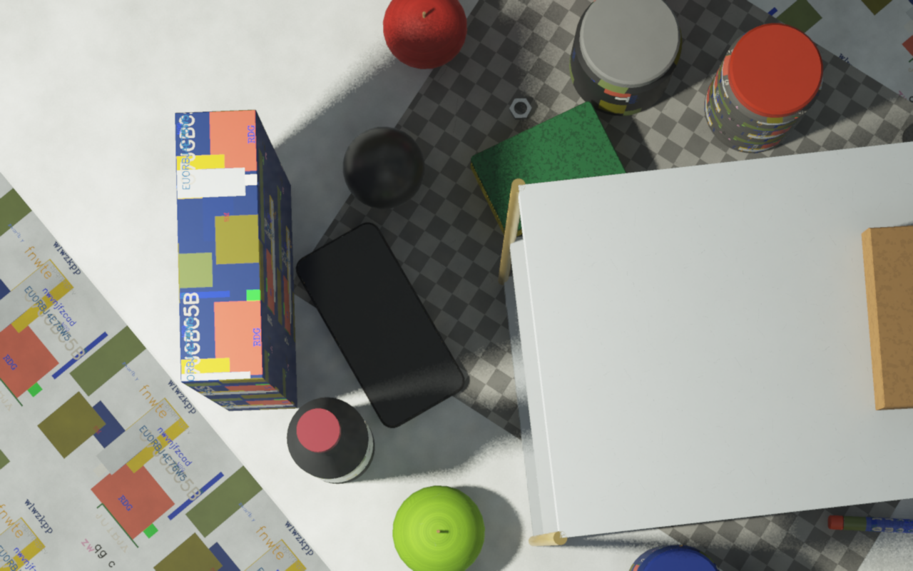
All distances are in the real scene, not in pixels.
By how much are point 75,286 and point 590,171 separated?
0.897 meters

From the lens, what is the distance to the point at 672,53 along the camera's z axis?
155.6 centimetres

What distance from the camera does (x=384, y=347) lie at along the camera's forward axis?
1624 mm

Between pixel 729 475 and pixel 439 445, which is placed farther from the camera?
pixel 439 445

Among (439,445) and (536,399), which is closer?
(536,399)

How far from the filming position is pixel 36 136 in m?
1.656

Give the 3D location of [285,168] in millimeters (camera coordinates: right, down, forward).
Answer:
(-141, -97, 1653)

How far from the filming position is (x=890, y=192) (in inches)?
47.74

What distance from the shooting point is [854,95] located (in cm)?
165.9

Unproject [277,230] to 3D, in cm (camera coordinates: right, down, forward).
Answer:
(-13.4, -4.1, 149.8)

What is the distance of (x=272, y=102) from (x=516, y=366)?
29.9 centimetres

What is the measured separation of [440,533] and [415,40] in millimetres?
393

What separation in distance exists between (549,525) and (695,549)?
18.5cm

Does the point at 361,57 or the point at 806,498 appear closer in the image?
the point at 806,498

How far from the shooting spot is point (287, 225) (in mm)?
1594

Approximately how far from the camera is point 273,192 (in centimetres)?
148.0

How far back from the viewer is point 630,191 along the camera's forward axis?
3.979 feet
